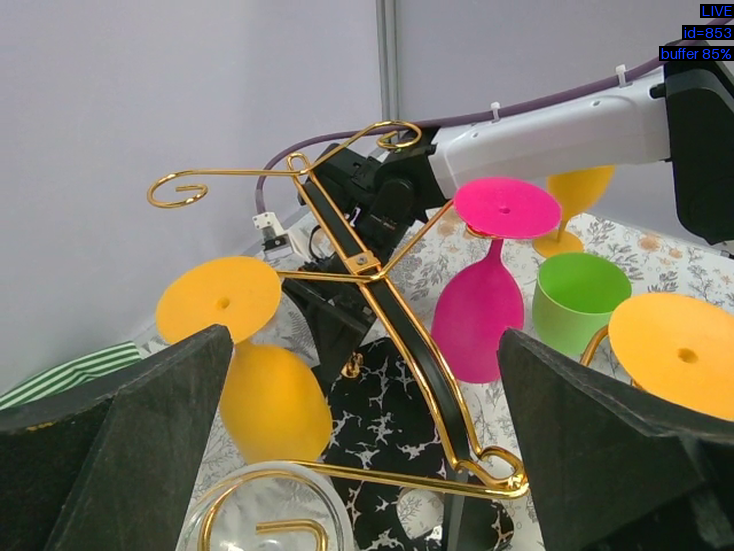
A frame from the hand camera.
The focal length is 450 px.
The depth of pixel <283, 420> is thirty-one centimetres.
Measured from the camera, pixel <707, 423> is seven centimetres away.
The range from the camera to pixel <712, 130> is twenty-eight centimetres.
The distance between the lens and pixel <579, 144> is thirty-four centimetres.
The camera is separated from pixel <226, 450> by fifty centimetres.
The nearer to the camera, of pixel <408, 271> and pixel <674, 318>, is pixel <674, 318>.
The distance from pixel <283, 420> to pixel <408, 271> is forty centimetres.
